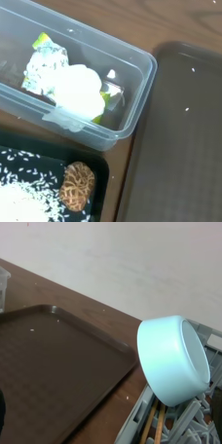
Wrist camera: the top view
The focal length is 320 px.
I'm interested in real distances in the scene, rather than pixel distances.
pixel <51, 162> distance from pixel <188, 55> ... 11.8 inches
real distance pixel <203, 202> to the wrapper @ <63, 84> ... 10.4 inches
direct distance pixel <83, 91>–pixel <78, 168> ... 4.4 inches
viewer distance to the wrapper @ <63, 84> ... 18.1 inches
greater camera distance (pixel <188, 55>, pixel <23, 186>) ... Pixel <188, 55>
